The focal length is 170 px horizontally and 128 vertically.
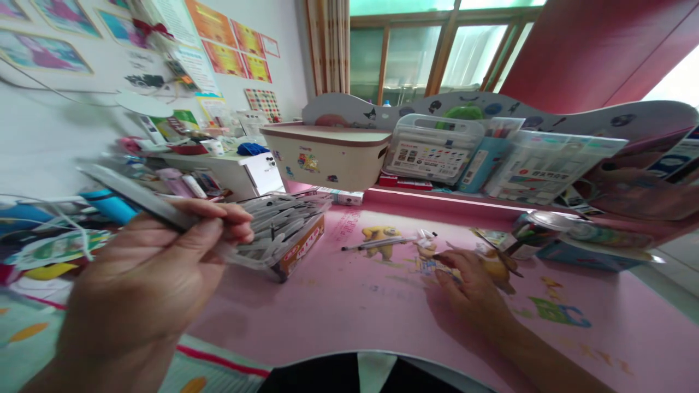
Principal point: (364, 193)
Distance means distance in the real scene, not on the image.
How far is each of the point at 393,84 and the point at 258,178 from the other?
220.6 centimetres

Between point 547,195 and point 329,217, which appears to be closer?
point 547,195

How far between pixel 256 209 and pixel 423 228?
15.07 inches

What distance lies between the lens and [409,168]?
36.8cm

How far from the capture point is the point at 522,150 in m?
0.278

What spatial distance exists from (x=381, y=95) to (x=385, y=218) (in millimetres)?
2374

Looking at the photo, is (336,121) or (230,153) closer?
(336,121)

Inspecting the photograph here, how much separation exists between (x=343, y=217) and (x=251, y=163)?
0.680 m

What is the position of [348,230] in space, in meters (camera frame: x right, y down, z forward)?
(-0.040, 0.125, 0.434)

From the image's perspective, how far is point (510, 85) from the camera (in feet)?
5.394

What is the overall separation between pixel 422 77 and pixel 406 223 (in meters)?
2.541

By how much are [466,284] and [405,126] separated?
363mm

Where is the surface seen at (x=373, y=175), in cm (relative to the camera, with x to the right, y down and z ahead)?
(2.1, -5.2, 35.8)

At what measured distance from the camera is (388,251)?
37.5cm

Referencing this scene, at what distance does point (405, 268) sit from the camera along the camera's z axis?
33.5cm

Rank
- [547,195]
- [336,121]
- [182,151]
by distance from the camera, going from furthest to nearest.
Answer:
1. [182,151]
2. [336,121]
3. [547,195]

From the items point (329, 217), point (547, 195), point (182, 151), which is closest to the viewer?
point (547, 195)

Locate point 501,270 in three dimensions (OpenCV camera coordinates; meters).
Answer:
(0.276, 0.205, 0.341)

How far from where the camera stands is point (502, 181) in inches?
12.47

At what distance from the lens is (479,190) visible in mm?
369

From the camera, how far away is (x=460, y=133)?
12.52 inches

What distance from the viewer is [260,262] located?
21.9cm

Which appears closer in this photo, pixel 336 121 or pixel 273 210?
pixel 273 210
